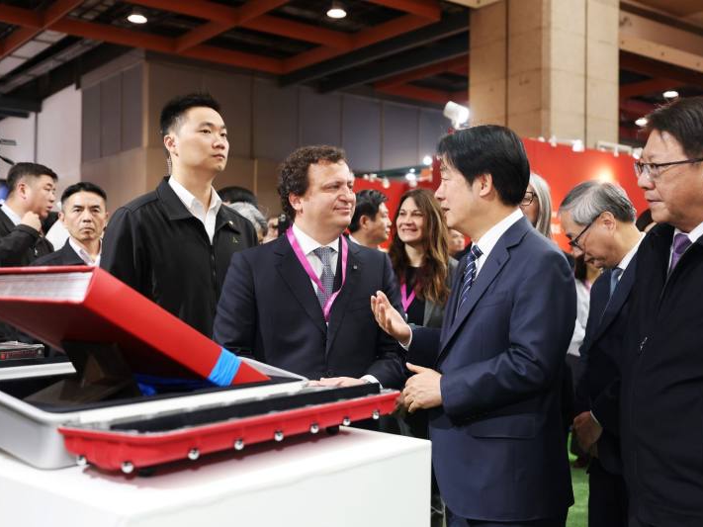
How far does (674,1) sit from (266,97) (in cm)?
697

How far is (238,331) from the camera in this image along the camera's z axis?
209 cm

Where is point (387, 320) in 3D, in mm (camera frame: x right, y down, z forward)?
(87, 140, 1841)

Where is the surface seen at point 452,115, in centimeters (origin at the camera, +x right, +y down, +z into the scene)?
(66, -97, 495)

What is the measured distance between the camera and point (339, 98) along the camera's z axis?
1467 cm

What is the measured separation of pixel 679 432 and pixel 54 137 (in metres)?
15.1

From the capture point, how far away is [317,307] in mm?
2143

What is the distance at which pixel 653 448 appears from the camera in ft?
4.95

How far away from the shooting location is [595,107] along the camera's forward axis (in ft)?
29.6

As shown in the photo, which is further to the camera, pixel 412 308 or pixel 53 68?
pixel 53 68

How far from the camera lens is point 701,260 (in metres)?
1.50

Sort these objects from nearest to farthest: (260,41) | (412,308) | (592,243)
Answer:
(592,243) → (412,308) → (260,41)

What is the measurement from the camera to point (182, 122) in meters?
2.57

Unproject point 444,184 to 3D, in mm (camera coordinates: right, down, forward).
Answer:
(233, -198, 1887)

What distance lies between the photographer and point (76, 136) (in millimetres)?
14168

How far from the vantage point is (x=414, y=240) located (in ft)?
13.0

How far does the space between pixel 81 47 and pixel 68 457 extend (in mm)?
13552

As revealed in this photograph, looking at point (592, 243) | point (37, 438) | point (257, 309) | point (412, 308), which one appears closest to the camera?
point (37, 438)

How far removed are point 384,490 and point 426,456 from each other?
9cm

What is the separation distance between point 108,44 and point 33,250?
9.35m

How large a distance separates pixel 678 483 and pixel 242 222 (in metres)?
1.74

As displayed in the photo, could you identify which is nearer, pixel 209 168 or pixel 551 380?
pixel 551 380
